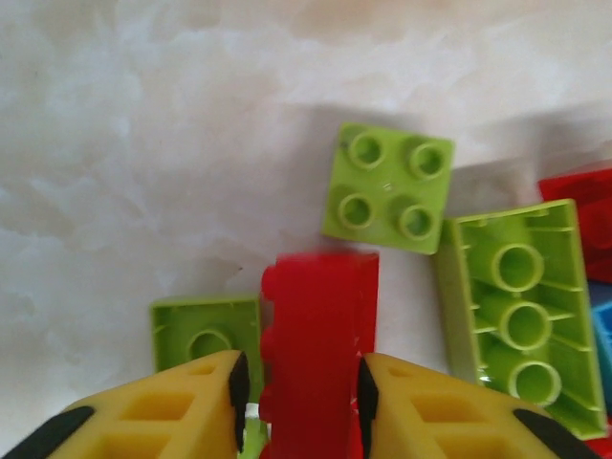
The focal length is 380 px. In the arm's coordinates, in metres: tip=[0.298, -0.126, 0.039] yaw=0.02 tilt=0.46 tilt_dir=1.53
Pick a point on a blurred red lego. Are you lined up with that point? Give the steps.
Blurred red lego: at (318, 344)
Where the gripper would land: (302, 369)
Error right in the image: about 0.002 m
Error up in the image: about 0.011 m
Image right, in the arm's axes = (cos(yaw), sin(yaw)) = (cos(0.02), sin(0.02)) = (1.000, 0.020)
Image up, in the arm's axes = (-sin(yaw), cos(yaw)) = (-0.020, 1.000)
Move = error right * image right + error up * image up = 0.002 * (1.000, 0.020) + 0.011 * (-0.020, 1.000) = (0.002, 0.011) m
New position = tip + move = (0.298, -0.126) + (0.002, 0.011) = (0.300, -0.115) m
Distance to move = sqrt(0.002^2 + 0.011^2) = 0.011 m
Lined up (within 0.02 m)? 0.011 < 0.02, so yes
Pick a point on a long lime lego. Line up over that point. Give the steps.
Long lime lego: at (521, 306)
Where the gripper would land: (302, 369)
Error right in the image: about 0.061 m
Error up in the image: about 0.014 m
Image right, in the arm's axes = (cos(yaw), sin(yaw)) = (cos(0.02), sin(0.02)) = (1.000, 0.020)
Image up, in the arm's axes = (-sin(yaw), cos(yaw)) = (-0.020, 1.000)
Move = error right * image right + error up * image up = 0.061 * (1.000, 0.020) + 0.014 * (-0.020, 1.000) = (0.061, 0.015) m
New position = tip + move = (0.298, -0.126) + (0.061, 0.015) = (0.359, -0.111) m
Distance to move = sqrt(0.061^2 + 0.015^2) = 0.063 m
Lined up before moving (within 0.02 m)? 0.063 >= 0.02, so no
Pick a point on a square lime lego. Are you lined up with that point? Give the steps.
Square lime lego: at (392, 186)
Where the gripper would land: (302, 369)
Error right in the image: about 0.024 m
Error up in the image: about 0.046 m
Image right, in the arm's axes = (cos(yaw), sin(yaw)) = (cos(0.02), sin(0.02)) = (1.000, 0.020)
Image up, in the arm's axes = (-sin(yaw), cos(yaw)) = (-0.020, 1.000)
Move = error right * image right + error up * image up = 0.024 * (1.000, 0.020) + 0.046 * (-0.020, 1.000) = (0.023, 0.046) m
New position = tip + move = (0.298, -0.126) + (0.023, 0.046) = (0.321, -0.080) m
Distance to move = sqrt(0.023^2 + 0.046^2) = 0.051 m
Lined up (within 0.02 m)? 0.051 >= 0.02, so no
